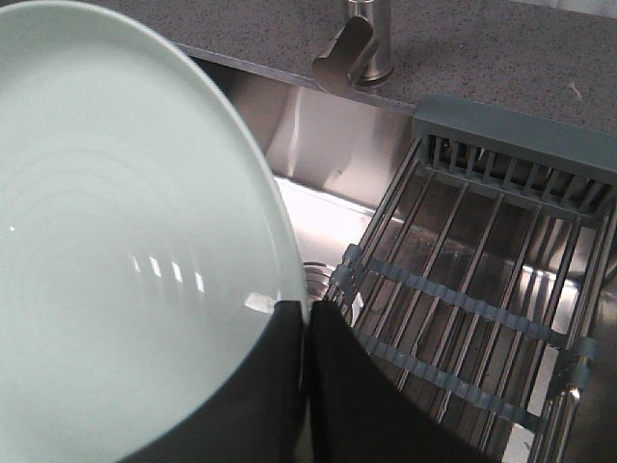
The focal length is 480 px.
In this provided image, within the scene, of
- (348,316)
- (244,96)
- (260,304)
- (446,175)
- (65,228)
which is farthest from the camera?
(244,96)

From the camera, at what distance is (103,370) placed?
15.9 cm

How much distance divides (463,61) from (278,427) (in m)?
0.47

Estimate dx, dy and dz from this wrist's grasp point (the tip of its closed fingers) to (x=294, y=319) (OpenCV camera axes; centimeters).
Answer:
(-0.3, -0.7, -1.8)

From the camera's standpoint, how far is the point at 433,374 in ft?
1.27

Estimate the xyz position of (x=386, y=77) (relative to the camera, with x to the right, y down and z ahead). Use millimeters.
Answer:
(77, -134, 471)

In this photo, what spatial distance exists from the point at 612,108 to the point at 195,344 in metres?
0.41

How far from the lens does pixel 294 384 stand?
0.277 ft

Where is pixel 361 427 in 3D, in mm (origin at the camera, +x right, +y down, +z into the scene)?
(7, 30, 66)

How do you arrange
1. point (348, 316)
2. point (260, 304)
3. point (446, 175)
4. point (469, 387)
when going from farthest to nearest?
point (446, 175), point (348, 316), point (469, 387), point (260, 304)

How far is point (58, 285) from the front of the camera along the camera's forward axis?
6.50 inches

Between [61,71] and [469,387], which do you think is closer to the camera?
[61,71]

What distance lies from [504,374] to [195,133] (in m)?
0.34

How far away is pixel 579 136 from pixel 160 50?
376 millimetres

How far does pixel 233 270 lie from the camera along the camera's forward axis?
0.14 meters

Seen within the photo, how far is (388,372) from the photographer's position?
0.41 metres

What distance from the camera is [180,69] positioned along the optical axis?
13.4 centimetres

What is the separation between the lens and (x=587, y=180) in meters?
0.40

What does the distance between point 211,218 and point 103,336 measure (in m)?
0.06

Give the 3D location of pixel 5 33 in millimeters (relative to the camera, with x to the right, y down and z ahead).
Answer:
(-97, -57, 153)

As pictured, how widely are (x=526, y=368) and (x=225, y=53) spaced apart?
43.6 centimetres

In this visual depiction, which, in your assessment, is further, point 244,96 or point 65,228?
point 244,96

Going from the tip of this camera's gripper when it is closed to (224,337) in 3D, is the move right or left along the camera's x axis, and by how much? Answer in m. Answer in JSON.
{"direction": "left", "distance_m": 0.026}

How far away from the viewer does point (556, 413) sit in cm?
32.7

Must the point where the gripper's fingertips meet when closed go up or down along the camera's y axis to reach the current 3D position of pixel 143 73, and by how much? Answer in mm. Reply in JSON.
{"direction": "up", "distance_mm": 72}

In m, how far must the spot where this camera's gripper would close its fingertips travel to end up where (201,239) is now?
0.05

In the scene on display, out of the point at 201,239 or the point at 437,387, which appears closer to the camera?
the point at 201,239
